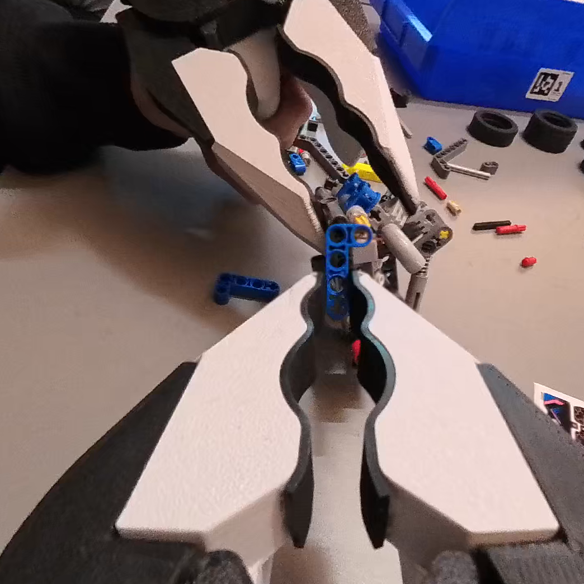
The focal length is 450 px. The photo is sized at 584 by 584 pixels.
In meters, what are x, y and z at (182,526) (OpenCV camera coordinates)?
(-0.015, 0.034, 0.064)

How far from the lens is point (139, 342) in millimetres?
210

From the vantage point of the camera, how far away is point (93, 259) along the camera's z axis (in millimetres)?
242

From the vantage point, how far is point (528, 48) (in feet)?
1.359

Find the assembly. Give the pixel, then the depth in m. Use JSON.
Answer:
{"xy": [405, 239], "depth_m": 0.165}

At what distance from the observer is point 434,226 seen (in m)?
0.177

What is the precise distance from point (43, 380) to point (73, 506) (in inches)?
5.52

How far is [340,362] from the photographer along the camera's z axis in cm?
21.2

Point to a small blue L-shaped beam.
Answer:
(339,262)

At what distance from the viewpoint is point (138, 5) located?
19.7 centimetres

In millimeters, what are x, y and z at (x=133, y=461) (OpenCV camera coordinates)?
(-25, 28, 75)

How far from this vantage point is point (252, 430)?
0.258 feet

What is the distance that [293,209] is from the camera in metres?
0.178
